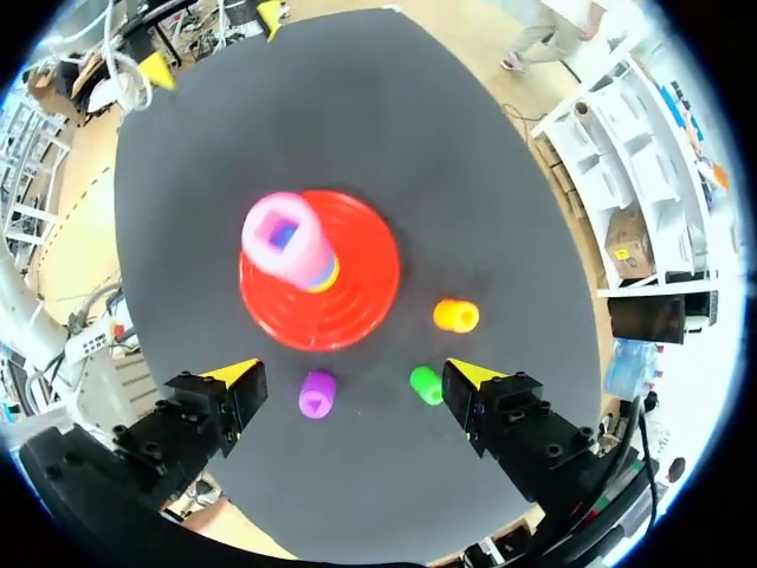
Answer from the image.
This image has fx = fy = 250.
Suppose the frame gets spun around a half turn. Would the purple cylinder at (319, 387) then be to the right or left of the orange cylinder at (458, 316)?
=> Right
If this photo were converted to a disparity image with closer points shown lighter, which would be lighter, the pink cylinder at (282, 225) or the orange cylinder at (458, 316)?
=> The pink cylinder
If someone named the wrong side of the pink cylinder at (282, 225) for the orange cylinder at (458, 316) from the camera's view, which side would the error say: left or right?
=> Left
Using a heat-style depth colormap where near is light and far is dark, would the green cylinder at (424, 381) or the pink cylinder at (282, 225) be the lighter patch? Answer the pink cylinder at (282, 225) or the green cylinder at (424, 381).
=> The pink cylinder
Using screen coordinates where y increases downward, is the dy needed to move a cursor from the pink cylinder at (282, 225) to the orange cylinder at (458, 316) positive or negative?
=> Positive
